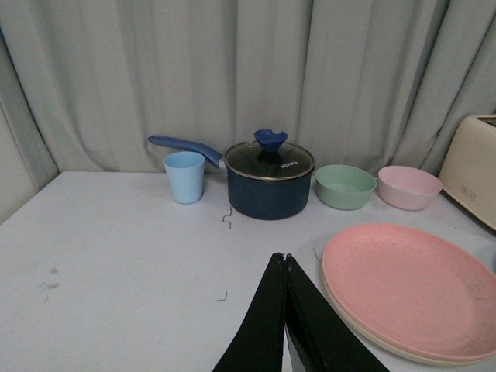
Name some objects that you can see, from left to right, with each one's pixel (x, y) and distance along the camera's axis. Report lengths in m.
light blue cup: [184, 170], 0.556 m
dark blue saucepan: [270, 198], 0.535 m
green bowl: [339, 186], 0.661 m
pink bowl: [405, 187], 0.664 m
pink plate: [416, 294], 0.413 m
beige toaster: [467, 174], 0.585 m

